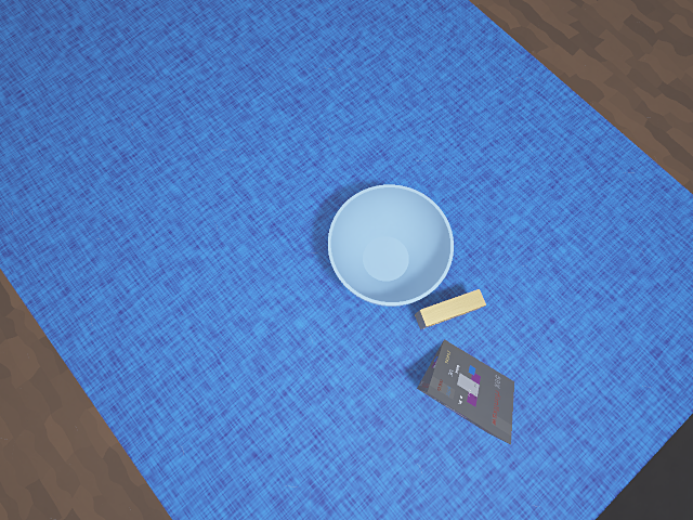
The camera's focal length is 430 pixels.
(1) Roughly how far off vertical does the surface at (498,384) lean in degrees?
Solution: 43
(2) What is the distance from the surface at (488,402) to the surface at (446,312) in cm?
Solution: 11.0
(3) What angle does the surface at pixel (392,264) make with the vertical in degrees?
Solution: 90
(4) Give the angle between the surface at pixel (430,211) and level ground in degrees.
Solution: 79
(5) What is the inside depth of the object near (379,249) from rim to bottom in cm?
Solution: 7.4
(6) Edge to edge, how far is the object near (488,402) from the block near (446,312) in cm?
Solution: 2.1
